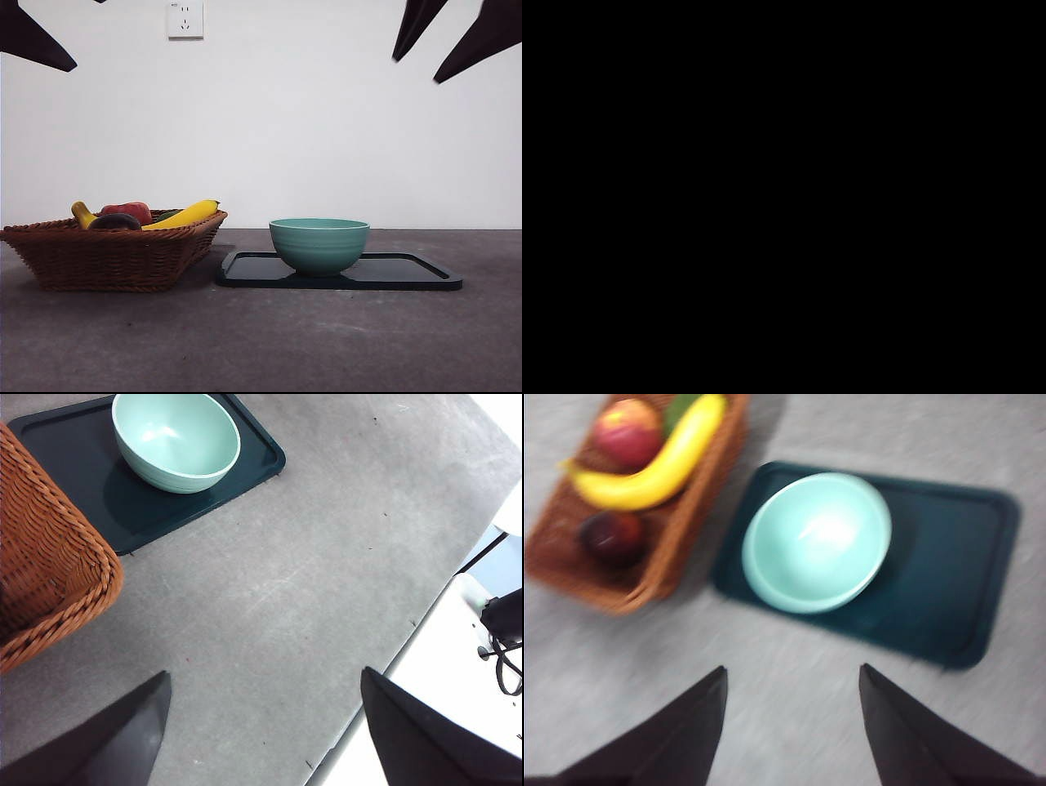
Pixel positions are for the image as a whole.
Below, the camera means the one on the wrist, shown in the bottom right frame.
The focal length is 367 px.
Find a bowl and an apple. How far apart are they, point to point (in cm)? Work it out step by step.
Bowl: at (818, 541), depth ≈ 35.9 cm
Apple: at (628, 430), depth ≈ 40.6 cm
Difference in the image plane ≈ 24.2 cm
Depth difference = 40.6 − 35.9 = 4.7 cm
Straight-line distance = √(difference in the image plane² + depth difference²) = √(24.2² + 4.7²) = 24.7 cm
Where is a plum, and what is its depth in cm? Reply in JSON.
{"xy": [613, 536], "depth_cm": 37.4}
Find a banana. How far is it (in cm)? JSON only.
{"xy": [658, 463], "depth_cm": 40.0}
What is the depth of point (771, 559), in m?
0.337
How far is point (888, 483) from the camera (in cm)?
36.4
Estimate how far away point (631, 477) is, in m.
0.409
